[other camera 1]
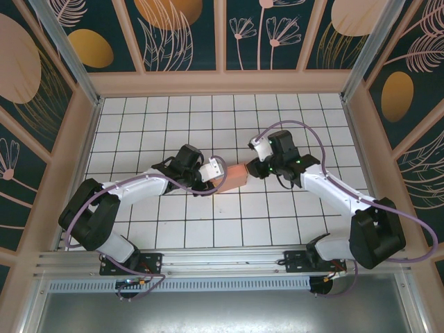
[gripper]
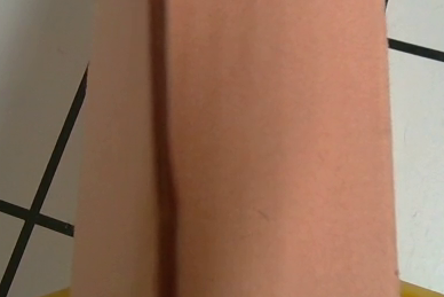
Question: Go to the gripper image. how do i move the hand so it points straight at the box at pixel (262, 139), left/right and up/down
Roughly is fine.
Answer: Roughly 0cm right and 5cm up.

